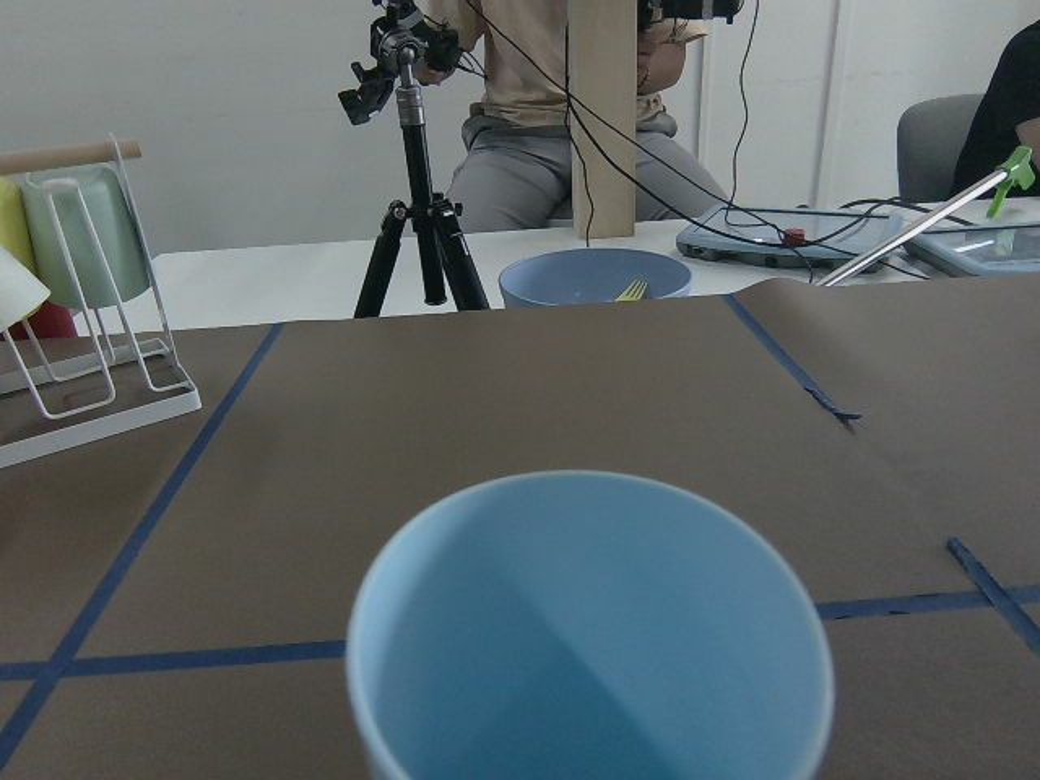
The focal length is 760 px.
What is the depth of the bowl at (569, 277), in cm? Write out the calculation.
True size ≈ 19.7 cm
Opposite edges: (499, 282), (688, 268)
Apparent size = √((688 − 499)² + (282 − 268)²) = 190 px
Depth = focal length × true size ÷ apparent size = 760 × 19.7 ÷ 190 = 78.8 cm
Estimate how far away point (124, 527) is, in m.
0.40
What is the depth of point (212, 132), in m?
2.30
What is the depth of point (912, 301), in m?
0.64
